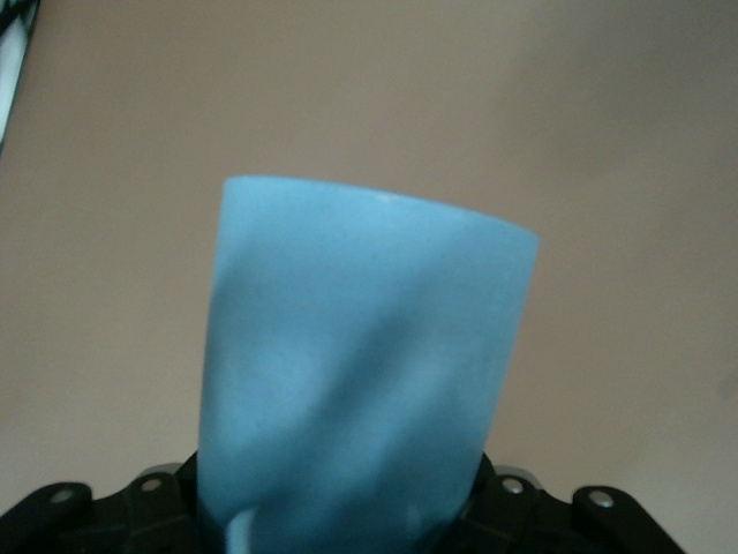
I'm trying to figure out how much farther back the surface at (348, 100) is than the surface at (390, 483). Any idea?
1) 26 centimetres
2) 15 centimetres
1)
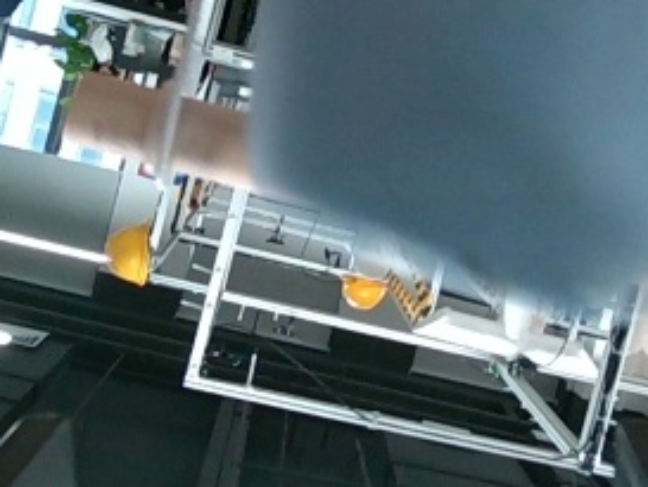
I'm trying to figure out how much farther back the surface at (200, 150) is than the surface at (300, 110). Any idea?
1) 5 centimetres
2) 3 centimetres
2)
